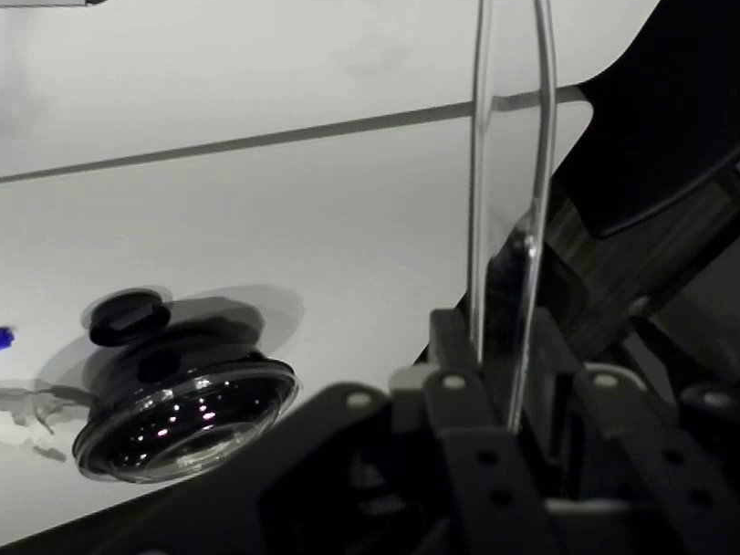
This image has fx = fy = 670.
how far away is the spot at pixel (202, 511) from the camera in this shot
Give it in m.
0.092 m

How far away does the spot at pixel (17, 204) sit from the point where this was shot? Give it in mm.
498 mm

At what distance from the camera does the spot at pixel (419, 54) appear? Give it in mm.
558 mm

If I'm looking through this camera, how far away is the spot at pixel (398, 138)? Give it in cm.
64.7 cm

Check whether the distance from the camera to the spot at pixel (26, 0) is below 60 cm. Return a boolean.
true

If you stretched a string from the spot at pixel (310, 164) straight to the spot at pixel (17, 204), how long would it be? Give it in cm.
24.6 cm

